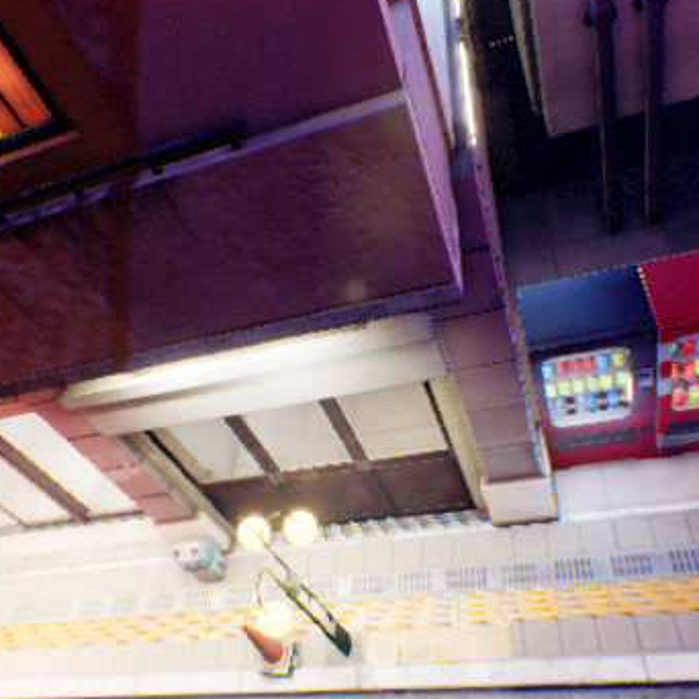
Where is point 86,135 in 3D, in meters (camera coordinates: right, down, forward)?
(-1.84, -1.46, 4.60)

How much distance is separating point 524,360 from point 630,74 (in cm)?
383

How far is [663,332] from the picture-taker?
19.2 feet

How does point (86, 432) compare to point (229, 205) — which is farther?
point (86, 432)

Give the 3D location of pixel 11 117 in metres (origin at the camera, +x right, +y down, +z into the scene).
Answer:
(-2.69, -1.81, 5.23)

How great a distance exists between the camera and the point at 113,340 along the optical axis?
4126mm

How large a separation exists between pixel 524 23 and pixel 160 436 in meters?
6.99

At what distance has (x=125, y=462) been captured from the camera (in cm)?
686

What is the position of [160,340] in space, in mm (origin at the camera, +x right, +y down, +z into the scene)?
(-1201, -43, 4101)

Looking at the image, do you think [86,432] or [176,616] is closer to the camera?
[86,432]

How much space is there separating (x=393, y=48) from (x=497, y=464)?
176 inches

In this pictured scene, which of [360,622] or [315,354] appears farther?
[360,622]

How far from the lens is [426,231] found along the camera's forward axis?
134 inches

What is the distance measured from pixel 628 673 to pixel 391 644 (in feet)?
7.48

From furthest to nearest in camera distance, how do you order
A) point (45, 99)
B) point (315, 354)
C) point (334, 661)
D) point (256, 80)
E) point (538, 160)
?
point (538, 160) > point (334, 661) > point (315, 354) > point (45, 99) > point (256, 80)

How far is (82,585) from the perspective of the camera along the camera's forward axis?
8.59 meters

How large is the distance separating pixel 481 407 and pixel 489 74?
6.56 meters

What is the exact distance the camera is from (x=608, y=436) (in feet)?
23.0

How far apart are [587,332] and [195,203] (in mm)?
4042

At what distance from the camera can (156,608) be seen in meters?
7.97

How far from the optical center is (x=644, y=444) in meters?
7.02

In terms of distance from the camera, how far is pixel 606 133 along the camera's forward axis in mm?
8790

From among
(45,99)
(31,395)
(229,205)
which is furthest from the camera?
(31,395)
